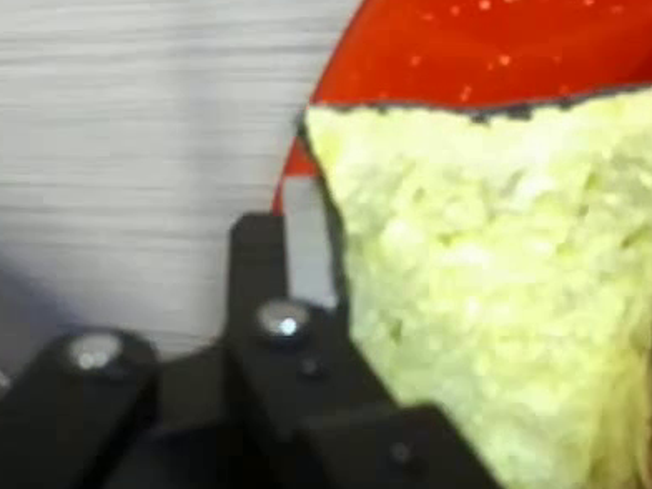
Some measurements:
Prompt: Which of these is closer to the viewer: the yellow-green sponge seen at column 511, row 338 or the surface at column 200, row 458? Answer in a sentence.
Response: The closer one is the surface at column 200, row 458.

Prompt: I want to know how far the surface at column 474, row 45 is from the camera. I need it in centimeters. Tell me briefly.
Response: Around 16.1 centimeters.

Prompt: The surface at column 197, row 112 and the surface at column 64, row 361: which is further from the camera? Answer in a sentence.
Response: The surface at column 197, row 112 is the more distant one.

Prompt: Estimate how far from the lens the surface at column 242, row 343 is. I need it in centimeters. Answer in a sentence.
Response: It's 12.5 centimeters away.

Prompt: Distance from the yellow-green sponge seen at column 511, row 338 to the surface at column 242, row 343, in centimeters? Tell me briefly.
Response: Roughly 4.3 centimeters.

